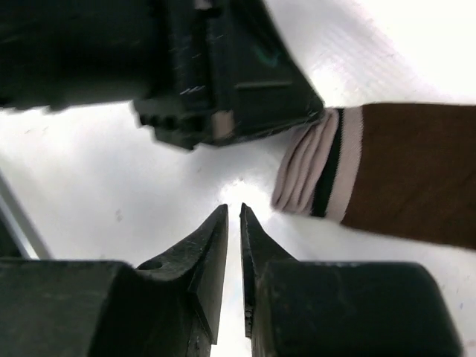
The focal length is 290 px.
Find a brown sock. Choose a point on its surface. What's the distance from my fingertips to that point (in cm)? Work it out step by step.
Where the fingertips would meet: pixel (233, 213), depth ≈ 14.9 cm
Brown sock: pixel (397, 178), depth ≈ 17.3 cm
Ahead = object depth − fingertip depth = 17.3 − 14.9 = 2.4 cm
Right of the fingertips ≈ 9.7 cm
Down from the fingertips ≈ -1.8 cm
Straight-line distance = √(ahead² + right² + down²) = √(2.4² + 9.7² + (-1.8)²) = 10.2 cm
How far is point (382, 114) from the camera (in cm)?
17.8
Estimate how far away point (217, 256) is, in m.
0.120
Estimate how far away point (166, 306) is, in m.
0.051
